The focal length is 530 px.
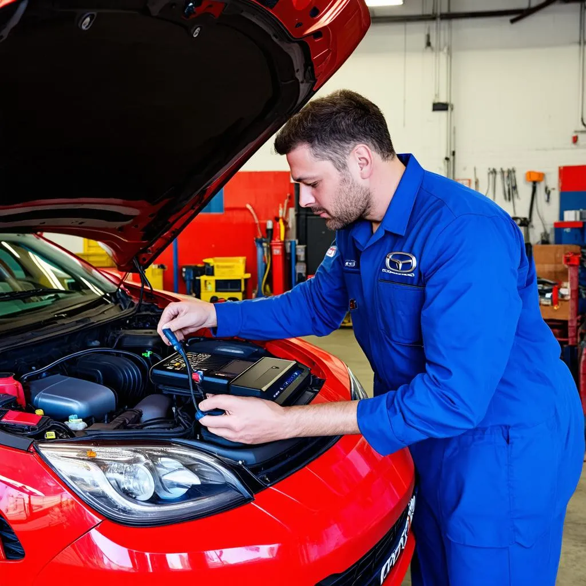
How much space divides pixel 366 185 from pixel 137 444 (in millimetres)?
762

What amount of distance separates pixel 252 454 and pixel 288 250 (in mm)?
5968

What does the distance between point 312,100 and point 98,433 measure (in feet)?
2.96

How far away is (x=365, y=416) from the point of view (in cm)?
112

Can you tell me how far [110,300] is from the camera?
209cm

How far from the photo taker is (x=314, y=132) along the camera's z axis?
1.18 m

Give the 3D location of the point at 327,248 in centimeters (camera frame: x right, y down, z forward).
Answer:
(43, -57, 669)

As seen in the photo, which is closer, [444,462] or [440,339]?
[440,339]

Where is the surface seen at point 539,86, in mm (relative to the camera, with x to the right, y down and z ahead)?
(3292, -2750, 7066)

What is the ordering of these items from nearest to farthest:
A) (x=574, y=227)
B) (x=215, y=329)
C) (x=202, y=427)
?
(x=202, y=427) < (x=215, y=329) < (x=574, y=227)

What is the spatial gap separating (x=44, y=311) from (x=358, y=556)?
1289 mm

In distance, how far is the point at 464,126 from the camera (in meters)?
7.26

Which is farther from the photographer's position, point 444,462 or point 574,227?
point 574,227

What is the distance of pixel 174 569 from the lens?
94cm

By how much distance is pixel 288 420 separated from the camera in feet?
3.68

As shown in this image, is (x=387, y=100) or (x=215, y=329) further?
(x=387, y=100)

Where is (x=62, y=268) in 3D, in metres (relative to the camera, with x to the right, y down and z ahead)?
(-0.96, -0.10, 2.20)

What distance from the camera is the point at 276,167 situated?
760 cm

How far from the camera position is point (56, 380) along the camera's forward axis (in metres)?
1.46

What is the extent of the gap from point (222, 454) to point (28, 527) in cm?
38

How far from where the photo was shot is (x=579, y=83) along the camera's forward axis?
6.97 m

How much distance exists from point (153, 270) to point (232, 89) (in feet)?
18.6

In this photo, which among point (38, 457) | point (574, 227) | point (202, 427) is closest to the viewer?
point (38, 457)
